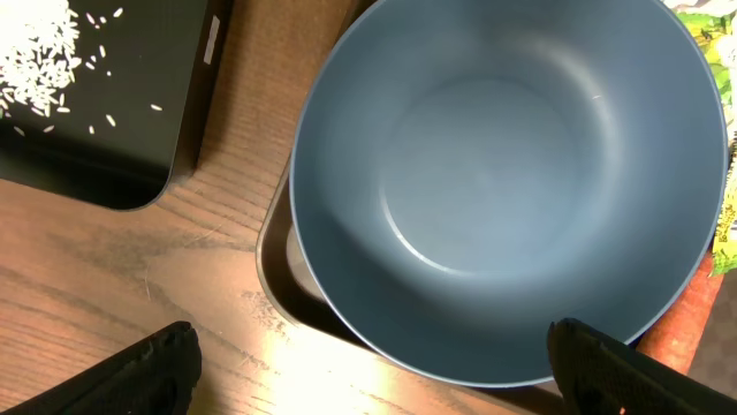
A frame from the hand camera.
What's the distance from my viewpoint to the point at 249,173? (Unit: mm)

It's roughly 218 mm from the lens.

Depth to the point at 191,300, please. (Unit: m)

0.231 m.

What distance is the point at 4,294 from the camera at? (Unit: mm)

Depth: 229 mm.

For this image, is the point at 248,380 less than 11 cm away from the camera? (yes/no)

no

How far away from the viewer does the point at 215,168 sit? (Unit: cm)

It's 21.7 cm away.

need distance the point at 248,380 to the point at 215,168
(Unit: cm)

It's about 13.8 cm.

